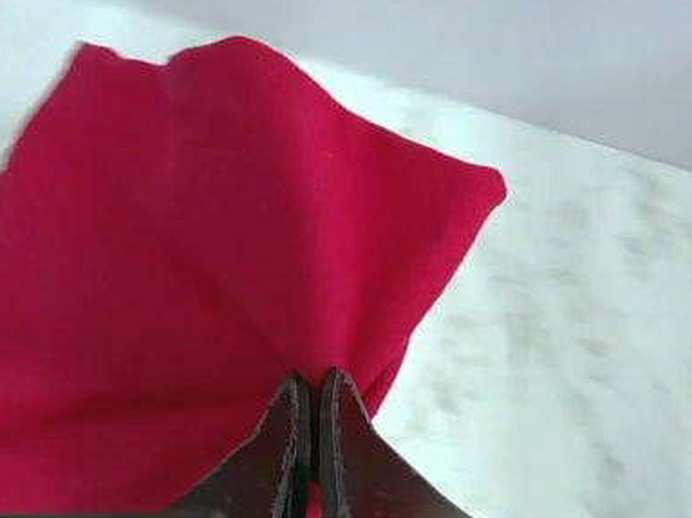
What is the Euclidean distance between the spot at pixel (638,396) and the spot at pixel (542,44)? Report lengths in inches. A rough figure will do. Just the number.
13
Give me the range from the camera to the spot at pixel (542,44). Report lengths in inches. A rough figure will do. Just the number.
23
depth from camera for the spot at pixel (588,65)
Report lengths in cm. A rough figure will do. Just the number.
60
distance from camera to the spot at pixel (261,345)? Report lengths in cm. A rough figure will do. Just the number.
16
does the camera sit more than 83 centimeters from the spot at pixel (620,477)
No.
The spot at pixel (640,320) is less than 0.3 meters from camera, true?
No.
